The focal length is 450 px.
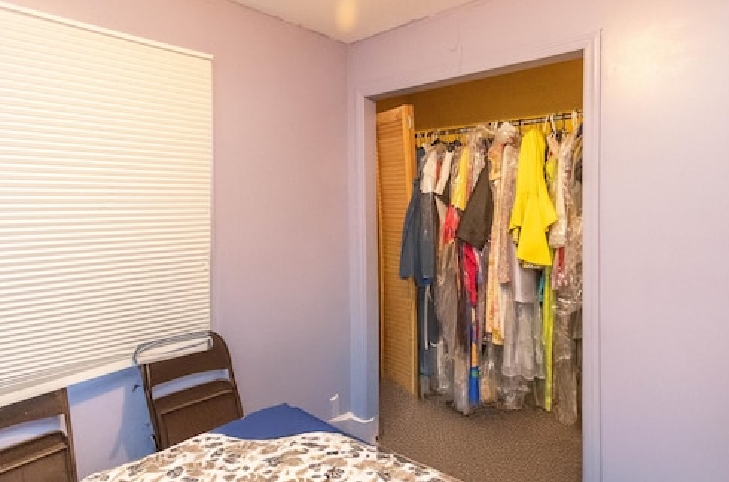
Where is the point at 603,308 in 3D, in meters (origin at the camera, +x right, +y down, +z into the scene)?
(0.95, 0.27, 1.81)

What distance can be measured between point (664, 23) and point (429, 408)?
2.52 m

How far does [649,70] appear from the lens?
170 cm

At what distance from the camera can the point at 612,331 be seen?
1.80 meters

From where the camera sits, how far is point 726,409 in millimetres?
1570

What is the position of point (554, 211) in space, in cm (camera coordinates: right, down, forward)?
(98, -14, 237)

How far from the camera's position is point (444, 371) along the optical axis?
306 centimetres

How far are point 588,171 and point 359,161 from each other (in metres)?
1.25

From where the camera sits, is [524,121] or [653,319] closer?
[653,319]

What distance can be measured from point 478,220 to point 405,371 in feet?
4.22

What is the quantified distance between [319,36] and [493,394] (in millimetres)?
2428

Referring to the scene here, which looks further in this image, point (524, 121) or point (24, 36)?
point (524, 121)

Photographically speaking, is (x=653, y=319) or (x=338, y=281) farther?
(x=338, y=281)

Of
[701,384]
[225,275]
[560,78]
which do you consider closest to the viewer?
[701,384]

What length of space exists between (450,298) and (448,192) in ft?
2.30

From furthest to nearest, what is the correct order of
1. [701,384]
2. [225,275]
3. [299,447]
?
[225,275] > [701,384] > [299,447]

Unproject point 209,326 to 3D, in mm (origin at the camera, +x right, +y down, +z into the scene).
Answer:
(-708, 391, 1992)

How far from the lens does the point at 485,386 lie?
2.89 m

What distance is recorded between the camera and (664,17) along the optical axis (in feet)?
5.48

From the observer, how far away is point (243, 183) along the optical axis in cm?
216

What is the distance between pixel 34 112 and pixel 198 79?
66 centimetres

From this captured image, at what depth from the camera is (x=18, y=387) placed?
1432 mm

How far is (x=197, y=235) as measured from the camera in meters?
1.93
